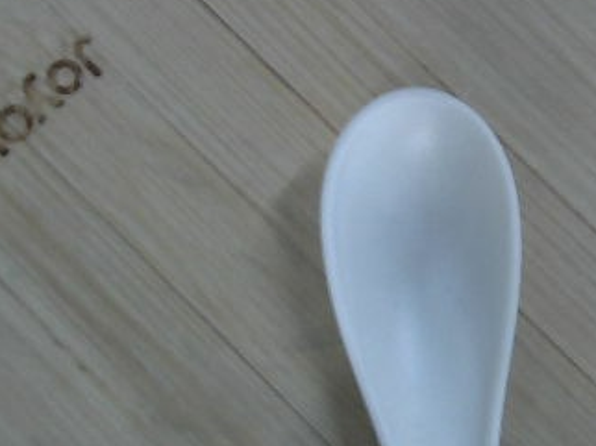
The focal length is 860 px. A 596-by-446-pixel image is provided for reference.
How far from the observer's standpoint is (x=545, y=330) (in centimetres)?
16.7

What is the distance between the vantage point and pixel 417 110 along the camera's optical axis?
152 millimetres

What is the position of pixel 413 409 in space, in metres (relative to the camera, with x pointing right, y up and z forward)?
(0.021, -0.034, 0.152)

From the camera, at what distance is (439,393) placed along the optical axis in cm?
15.3

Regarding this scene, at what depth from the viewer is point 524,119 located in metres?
0.174

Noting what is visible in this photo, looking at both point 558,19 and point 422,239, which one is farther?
point 558,19

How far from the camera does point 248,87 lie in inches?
7.03

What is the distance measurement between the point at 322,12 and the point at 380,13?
12mm

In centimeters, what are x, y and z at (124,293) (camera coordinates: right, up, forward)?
(-3.4, -1.4, 17.4)

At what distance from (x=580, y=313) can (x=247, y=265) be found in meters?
0.068

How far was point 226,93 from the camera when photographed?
17.9cm

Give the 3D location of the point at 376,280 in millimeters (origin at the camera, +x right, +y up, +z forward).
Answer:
(14, -10, 154)

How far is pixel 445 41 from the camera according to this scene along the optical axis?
0.582 feet

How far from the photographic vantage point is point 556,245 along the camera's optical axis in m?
0.169

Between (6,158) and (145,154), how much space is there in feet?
0.091

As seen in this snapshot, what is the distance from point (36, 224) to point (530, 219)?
0.099m

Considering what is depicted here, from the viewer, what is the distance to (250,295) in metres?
0.172

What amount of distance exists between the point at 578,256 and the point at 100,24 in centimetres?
10.9

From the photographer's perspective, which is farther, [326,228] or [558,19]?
[558,19]

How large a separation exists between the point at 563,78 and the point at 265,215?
68 millimetres

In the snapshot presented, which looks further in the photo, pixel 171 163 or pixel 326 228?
pixel 171 163
